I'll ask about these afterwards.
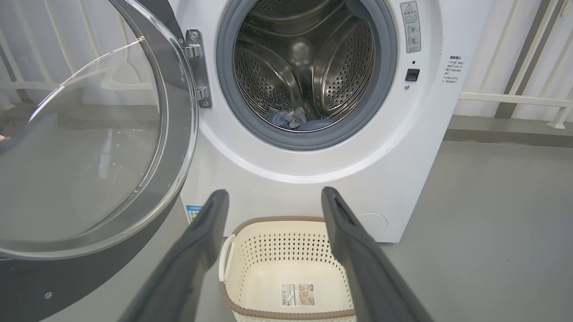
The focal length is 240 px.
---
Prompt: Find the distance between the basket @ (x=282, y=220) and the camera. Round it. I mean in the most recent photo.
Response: 21 inches

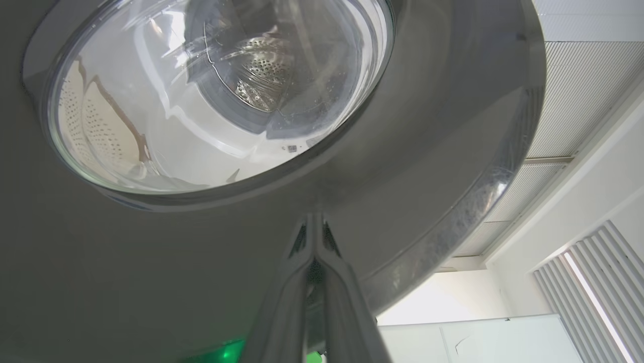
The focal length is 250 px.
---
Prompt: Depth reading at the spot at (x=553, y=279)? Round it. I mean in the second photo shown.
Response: 65 inches

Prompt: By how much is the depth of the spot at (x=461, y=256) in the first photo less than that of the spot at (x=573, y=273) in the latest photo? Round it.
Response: 36 inches

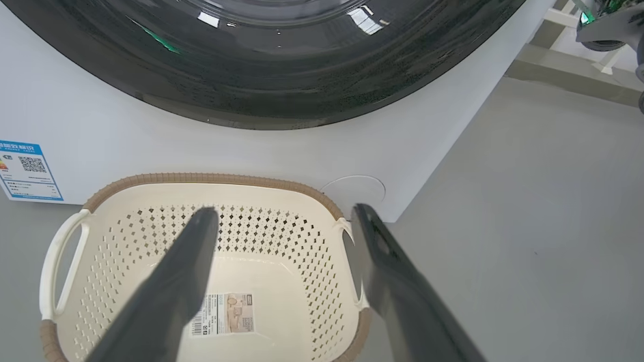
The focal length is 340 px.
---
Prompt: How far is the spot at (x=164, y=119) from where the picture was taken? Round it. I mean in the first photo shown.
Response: 13 inches

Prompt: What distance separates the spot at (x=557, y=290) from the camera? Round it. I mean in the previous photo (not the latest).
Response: 63 inches

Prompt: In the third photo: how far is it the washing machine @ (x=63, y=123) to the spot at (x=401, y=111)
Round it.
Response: 15 inches

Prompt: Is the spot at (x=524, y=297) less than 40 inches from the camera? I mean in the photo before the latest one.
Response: No

